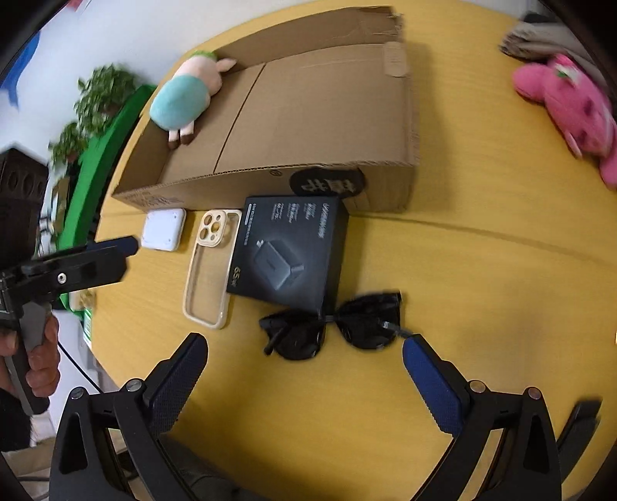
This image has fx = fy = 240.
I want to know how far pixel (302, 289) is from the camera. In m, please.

Around 0.196 m.

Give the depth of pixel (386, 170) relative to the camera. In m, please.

Around 0.154 m.

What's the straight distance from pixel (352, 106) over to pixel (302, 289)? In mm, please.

Around 236 mm.

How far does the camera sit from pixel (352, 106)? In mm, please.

Around 248 mm.

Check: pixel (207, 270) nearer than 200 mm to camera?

No.

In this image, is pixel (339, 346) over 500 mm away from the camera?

No.

